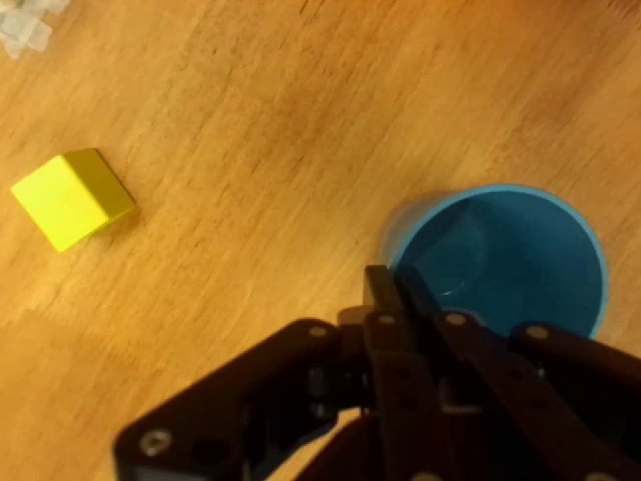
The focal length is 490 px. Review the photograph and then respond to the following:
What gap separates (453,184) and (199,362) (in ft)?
0.53

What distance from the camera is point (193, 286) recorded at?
0.25m

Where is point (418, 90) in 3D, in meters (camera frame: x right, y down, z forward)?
(0.047, -0.073, 0.240)

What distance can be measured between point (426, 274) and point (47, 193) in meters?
0.18

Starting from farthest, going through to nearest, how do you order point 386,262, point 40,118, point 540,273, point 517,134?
point 517,134 → point 40,118 → point 540,273 → point 386,262

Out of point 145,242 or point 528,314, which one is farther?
point 145,242

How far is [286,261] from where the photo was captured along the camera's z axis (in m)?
0.25

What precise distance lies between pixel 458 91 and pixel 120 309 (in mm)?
202

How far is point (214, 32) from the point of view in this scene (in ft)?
0.74

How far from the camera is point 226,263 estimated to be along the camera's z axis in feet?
0.82

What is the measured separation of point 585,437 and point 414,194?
17.9cm

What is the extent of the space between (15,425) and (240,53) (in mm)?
227

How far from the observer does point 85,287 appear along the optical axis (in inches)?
9.63

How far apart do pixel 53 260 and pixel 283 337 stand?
0.575 ft

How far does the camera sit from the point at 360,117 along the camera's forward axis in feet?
0.79

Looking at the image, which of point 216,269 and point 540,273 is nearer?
point 540,273

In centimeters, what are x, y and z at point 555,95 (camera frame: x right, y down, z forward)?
(11.5, -7.1, 24.6)

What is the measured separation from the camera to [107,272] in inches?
9.61

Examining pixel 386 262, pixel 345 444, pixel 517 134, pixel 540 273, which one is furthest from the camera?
pixel 517 134

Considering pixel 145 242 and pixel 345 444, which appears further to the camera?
pixel 145 242

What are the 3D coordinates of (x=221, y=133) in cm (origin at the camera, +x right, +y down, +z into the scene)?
(-4.8, -5.2, 23.5)

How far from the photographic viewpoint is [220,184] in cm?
24.0

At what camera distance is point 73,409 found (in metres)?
0.26
